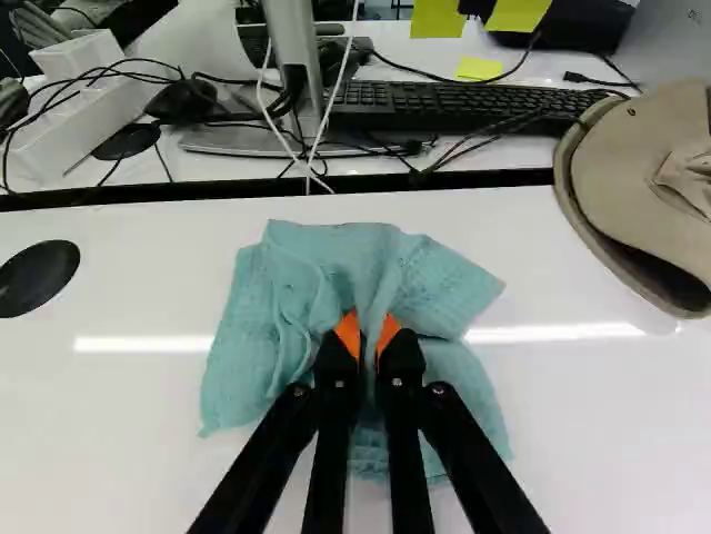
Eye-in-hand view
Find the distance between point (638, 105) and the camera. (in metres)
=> 0.327
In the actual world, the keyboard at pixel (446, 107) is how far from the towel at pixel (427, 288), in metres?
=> 0.274
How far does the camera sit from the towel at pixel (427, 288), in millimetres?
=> 199
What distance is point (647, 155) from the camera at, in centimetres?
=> 30.2
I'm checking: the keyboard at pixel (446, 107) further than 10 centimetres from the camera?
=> Yes
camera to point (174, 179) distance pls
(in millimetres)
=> 312
